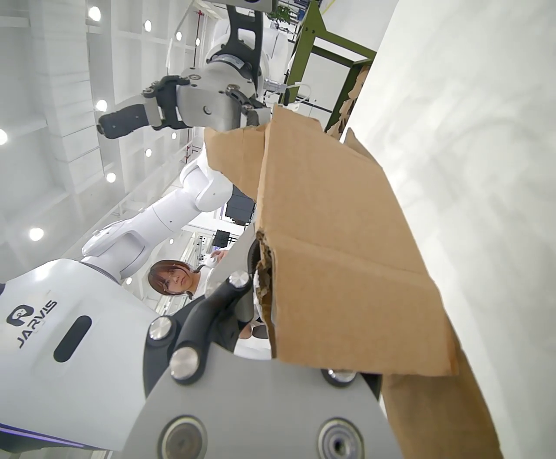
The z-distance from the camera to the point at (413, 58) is 331 millimeters.
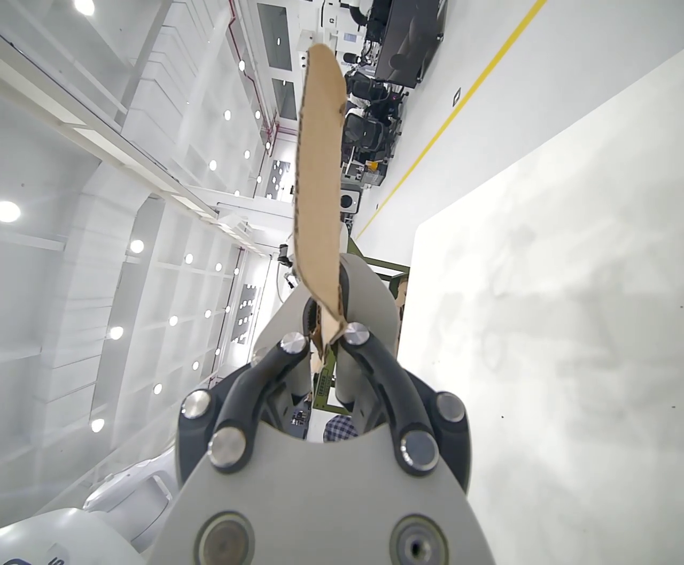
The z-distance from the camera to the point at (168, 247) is 4520 millimeters.
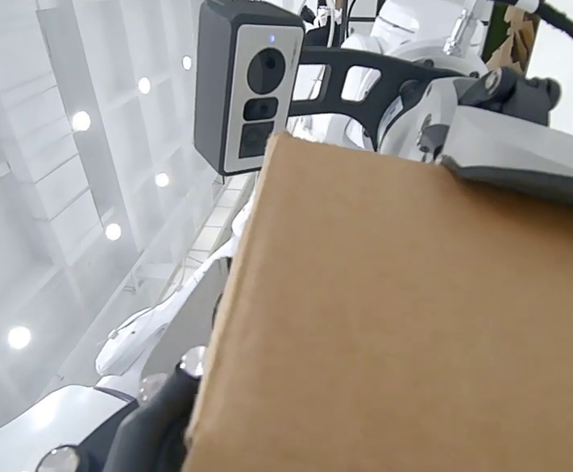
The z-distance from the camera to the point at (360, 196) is 81 millimeters.
